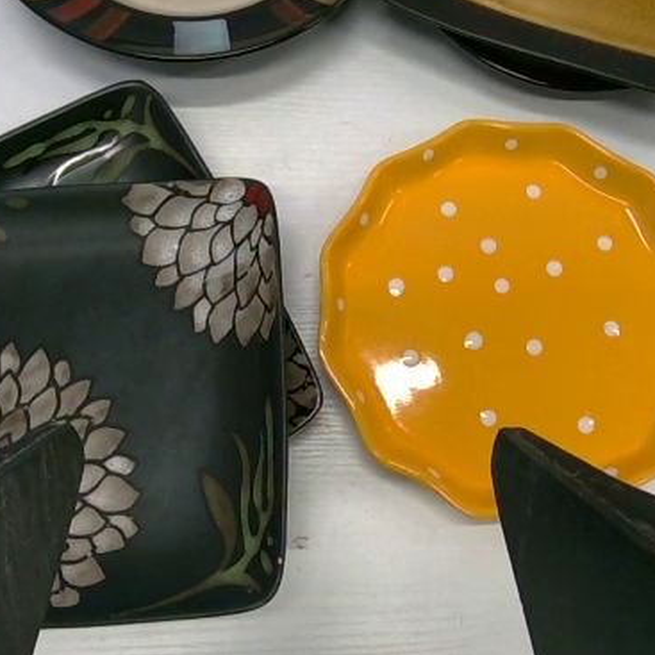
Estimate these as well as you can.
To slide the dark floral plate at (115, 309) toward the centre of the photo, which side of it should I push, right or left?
left
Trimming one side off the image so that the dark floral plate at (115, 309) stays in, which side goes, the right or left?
right
